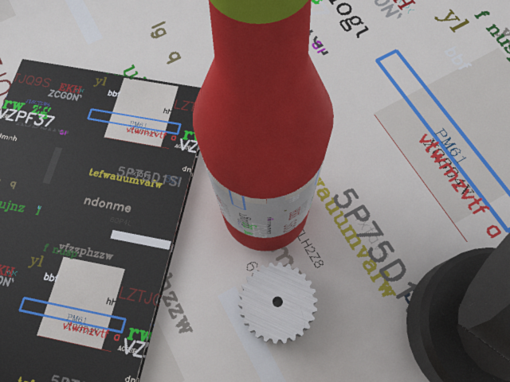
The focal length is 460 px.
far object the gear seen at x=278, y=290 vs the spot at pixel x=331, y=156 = The spot at pixel x=331, y=156.
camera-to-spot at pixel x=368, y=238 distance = 12 in.
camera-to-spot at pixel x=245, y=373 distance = 11 in.
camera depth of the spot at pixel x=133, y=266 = 12 in.
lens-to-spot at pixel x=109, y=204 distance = 13 in.
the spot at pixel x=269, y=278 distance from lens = 11 in.
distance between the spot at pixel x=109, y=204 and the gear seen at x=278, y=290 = 5 in.
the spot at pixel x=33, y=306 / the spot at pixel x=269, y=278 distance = 6 in.
